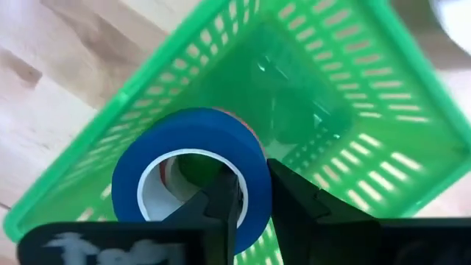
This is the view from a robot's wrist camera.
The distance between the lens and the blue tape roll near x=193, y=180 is 13.4 cm.
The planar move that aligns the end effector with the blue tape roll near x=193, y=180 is 3.4 cm to the left and 1.7 cm down.
